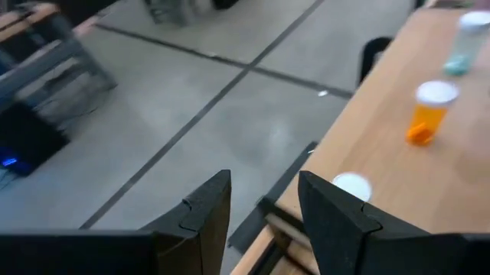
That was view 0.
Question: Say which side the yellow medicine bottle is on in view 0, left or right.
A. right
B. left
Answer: A. right

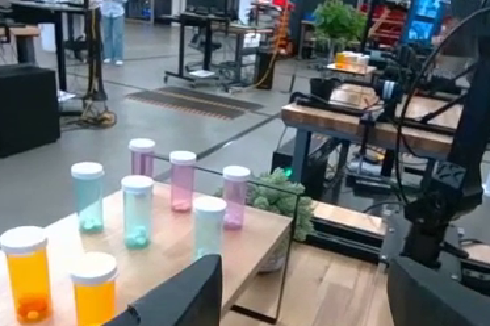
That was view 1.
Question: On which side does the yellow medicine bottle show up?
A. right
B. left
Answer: B. left

